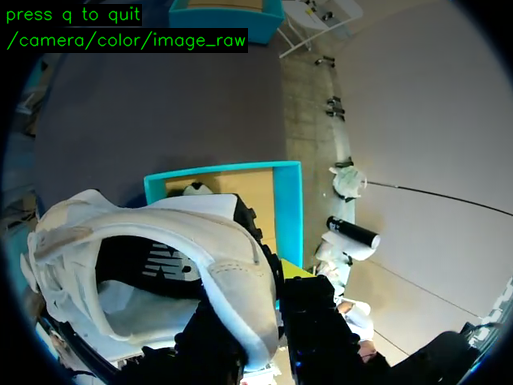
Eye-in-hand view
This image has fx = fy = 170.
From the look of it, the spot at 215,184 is 42.2 centimeters from the camera.
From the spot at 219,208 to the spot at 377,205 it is 155.7 centimeters.
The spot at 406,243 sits 93.3 centimeters from the camera.
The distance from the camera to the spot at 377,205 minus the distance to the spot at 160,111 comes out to 87.4 centimeters.
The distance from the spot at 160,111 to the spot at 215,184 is 24.9 centimeters.
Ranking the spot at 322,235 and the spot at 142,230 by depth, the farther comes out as the spot at 322,235.
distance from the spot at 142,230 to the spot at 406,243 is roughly 158.0 centimeters
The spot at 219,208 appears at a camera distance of 11.6 centimeters.
